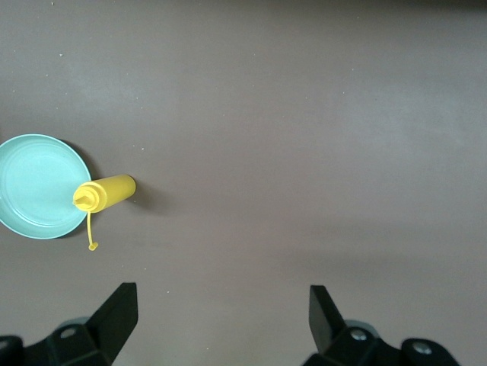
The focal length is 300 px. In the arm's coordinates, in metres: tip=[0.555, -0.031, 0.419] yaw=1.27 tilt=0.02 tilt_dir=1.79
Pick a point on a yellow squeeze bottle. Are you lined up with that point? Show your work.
Yellow squeeze bottle: pixel (104, 193)
Spot straight below the gripper: (233, 192)
Offset right in the image ≈ -0.193 m
Offset up in the image ≈ 0.020 m
Image right, in the arm's axes = (cos(yaw), sin(yaw)) = (cos(1.27), sin(1.27)) = (0.296, 0.955)
Image up, in the arm's axes = (-sin(yaw), cos(yaw)) = (-0.955, 0.296)
Move = offset right × image right + offset up × image up = -0.193 × (0.296, 0.955) + 0.020 × (-0.955, 0.296) = (-0.076, -0.178) m
Target = tip + move = (0.555, -0.031) + (-0.076, -0.178) = (0.479, -0.209) m
Length of the move = √((-0.076)² + (-0.178)²) = 0.194 m
Lined up (within 0.02 m)? 0.194 ≥ 0.02, so no
